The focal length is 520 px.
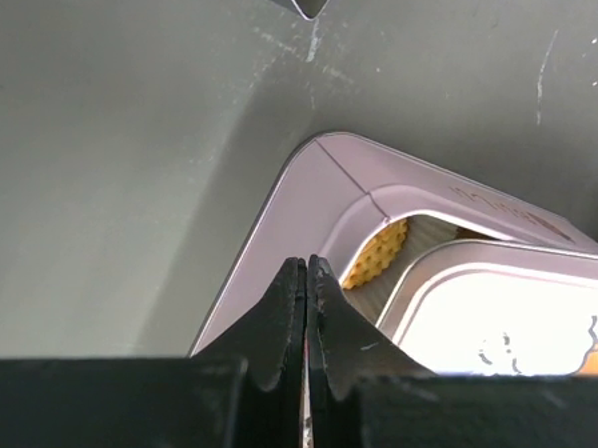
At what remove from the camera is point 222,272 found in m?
0.21

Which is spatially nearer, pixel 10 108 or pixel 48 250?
pixel 10 108

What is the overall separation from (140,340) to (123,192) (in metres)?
0.07

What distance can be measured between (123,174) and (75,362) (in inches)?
5.80

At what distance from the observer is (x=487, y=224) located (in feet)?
0.56

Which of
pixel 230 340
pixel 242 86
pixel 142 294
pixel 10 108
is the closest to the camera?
pixel 230 340

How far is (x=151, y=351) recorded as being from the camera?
0.22 metres

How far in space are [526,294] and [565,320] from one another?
0.03m

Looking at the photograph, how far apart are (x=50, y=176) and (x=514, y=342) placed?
0.544 feet

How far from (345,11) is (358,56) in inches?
0.67

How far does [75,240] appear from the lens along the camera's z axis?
0.591 ft

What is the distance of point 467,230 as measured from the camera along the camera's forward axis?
0.584 feet

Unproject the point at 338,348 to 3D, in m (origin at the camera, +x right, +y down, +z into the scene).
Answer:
(0.006, 0.020, 0.085)

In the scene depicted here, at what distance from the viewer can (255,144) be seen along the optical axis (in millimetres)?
185

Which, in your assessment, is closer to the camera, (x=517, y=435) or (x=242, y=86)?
(x=517, y=435)

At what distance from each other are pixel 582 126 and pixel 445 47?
9.5cm

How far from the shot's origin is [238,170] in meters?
0.19

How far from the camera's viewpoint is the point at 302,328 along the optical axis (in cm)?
9.6

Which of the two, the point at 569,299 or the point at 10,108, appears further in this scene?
the point at 569,299

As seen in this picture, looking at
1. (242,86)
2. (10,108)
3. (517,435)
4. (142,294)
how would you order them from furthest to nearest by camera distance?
(142,294)
(242,86)
(10,108)
(517,435)

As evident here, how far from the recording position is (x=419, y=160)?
21.3 centimetres

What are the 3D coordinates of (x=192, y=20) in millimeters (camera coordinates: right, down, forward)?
(-32, -62, 155)

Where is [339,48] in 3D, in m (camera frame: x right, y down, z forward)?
(0.014, -0.060, 0.177)
